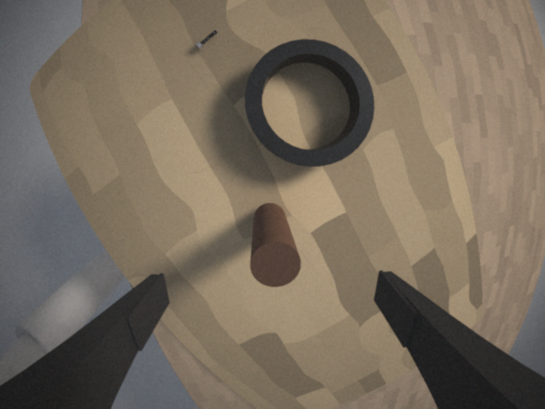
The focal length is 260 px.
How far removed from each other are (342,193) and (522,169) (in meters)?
0.284

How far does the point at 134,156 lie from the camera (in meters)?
0.206

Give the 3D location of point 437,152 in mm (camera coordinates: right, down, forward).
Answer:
(166, -52, 217)

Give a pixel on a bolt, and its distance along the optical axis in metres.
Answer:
(205, 40), 0.180 metres

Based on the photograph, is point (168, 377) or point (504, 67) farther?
point (168, 377)

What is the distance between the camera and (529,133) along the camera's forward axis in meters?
0.218

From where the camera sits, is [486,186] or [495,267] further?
[495,267]

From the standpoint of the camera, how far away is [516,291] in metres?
0.283

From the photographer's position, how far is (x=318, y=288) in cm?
24.5

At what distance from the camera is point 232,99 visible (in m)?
0.199

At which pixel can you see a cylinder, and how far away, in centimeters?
(273, 248), 13.5 centimeters

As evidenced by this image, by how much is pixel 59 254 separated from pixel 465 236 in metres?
1.435

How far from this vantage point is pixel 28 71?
695 mm

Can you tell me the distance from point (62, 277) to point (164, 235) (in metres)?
1.240

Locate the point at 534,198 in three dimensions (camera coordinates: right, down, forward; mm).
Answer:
(395, -9, 242)

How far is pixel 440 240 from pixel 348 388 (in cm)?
24.5

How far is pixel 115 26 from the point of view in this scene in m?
0.173

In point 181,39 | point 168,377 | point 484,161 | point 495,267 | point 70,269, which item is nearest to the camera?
point 181,39

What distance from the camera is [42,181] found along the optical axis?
0.829m
